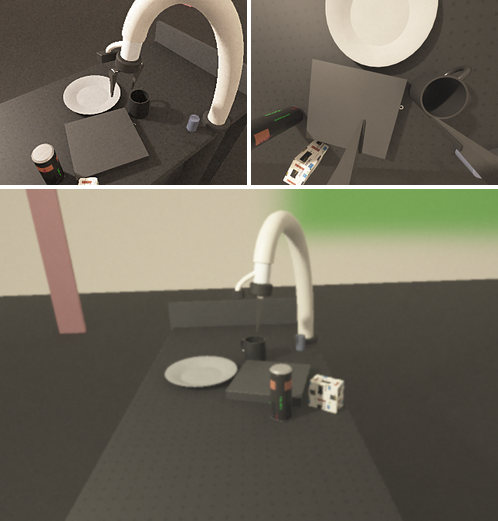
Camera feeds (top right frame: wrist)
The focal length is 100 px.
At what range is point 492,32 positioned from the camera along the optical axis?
0.198 m

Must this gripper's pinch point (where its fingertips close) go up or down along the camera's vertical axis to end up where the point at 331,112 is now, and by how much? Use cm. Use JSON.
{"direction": "down", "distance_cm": 2.0}

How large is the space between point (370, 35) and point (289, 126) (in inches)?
11.41

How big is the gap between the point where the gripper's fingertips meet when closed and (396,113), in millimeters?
123

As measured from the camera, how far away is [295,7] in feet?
0.746

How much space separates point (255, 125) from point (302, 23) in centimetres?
23.7

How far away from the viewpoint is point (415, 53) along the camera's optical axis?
0.219 metres

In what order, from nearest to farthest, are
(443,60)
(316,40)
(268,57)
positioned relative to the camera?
(443,60) < (316,40) < (268,57)

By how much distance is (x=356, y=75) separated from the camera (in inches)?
8.44

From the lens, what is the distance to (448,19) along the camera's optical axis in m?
0.201

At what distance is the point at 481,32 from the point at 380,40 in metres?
0.207

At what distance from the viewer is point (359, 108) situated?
228 mm

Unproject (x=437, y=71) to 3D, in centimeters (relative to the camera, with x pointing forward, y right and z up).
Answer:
(22.1, 14.4, 4.9)

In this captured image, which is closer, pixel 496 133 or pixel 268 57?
pixel 496 133

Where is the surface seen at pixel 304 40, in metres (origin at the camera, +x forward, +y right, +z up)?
(0.239, -0.172, 0.128)

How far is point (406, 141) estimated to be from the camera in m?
0.260

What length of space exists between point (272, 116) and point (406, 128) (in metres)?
0.309

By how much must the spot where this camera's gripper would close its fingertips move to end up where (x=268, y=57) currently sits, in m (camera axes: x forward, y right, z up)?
(0.154, -0.304, 0.121)

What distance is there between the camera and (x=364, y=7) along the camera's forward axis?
0.209 metres

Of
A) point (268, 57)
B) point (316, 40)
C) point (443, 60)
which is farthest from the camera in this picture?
point (268, 57)

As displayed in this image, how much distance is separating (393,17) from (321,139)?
340 mm

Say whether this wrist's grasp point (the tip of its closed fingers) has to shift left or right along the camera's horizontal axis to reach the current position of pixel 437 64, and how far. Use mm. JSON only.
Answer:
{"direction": "right", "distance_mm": 116}

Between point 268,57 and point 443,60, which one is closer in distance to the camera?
point 443,60

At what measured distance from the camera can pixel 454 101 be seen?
0.171 m

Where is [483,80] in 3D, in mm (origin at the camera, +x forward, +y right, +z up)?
(215, 242, 27)

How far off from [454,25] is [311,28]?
1.043 feet
